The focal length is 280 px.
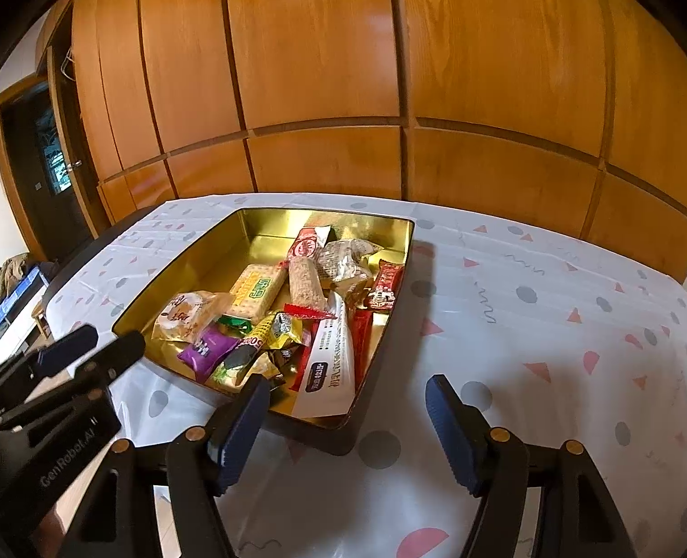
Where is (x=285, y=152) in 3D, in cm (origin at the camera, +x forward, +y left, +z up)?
(58.2, 13.0, 29.0)

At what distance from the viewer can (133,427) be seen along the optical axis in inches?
7.54

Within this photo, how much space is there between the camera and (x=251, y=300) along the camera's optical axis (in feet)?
0.93

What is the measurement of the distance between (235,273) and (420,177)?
38.0 cm

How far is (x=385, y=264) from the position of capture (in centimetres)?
32.8

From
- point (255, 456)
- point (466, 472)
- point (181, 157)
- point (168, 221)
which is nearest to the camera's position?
point (466, 472)

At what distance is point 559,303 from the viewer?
0.909ft

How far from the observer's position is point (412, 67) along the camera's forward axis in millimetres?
377

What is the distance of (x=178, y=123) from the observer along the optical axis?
2.056 feet

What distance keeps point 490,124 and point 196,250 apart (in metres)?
0.52

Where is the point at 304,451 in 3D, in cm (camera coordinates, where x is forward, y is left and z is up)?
(17.9, 3.0, -12.8)

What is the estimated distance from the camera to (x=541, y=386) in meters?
0.20

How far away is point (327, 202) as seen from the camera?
21.25 inches

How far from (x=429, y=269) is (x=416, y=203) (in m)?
0.21

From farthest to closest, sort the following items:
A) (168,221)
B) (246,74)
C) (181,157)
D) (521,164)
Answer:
(181,157) > (168,221) > (246,74) > (521,164)

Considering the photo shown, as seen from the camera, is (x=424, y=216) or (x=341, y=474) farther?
(x=424, y=216)

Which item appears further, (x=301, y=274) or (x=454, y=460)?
(x=301, y=274)

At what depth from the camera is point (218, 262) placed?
394 millimetres

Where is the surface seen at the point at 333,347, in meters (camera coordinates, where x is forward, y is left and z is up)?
(0.213, 0.008, -0.053)

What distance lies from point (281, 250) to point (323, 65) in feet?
1.25

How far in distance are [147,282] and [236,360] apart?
0.32 metres

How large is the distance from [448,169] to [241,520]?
578 mm

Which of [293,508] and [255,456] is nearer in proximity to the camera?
[293,508]
